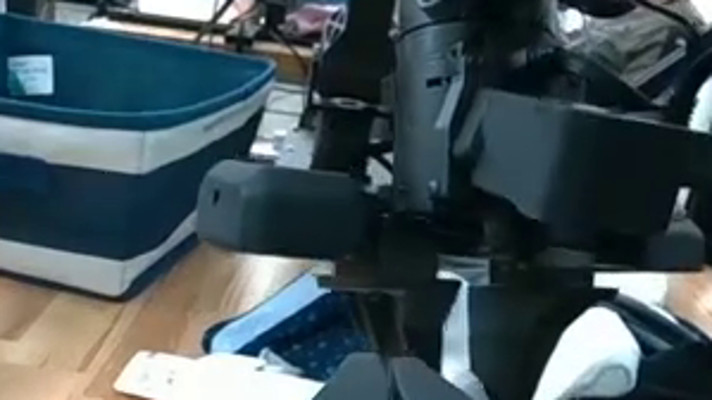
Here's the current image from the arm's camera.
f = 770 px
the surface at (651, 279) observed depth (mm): 711
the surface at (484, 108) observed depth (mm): 247
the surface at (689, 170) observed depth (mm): 235
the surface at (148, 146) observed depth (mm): 464
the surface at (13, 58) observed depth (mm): 769
